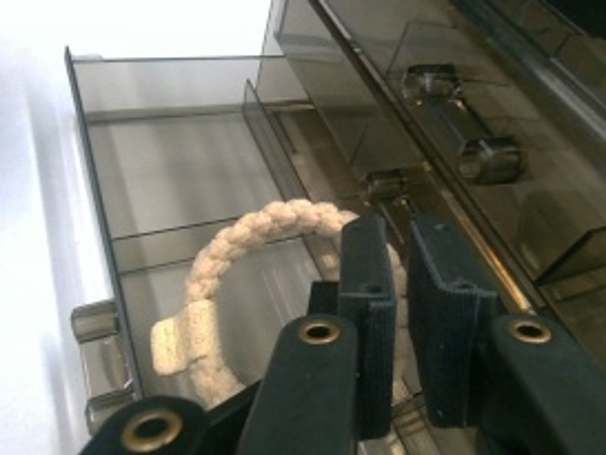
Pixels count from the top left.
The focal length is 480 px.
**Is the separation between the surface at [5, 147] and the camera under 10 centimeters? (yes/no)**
no

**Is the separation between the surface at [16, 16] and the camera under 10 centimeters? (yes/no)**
no

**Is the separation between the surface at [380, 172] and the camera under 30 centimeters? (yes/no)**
yes

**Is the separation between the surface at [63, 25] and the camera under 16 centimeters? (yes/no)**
no

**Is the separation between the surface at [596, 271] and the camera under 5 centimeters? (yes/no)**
no

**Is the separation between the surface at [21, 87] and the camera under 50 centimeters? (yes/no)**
yes

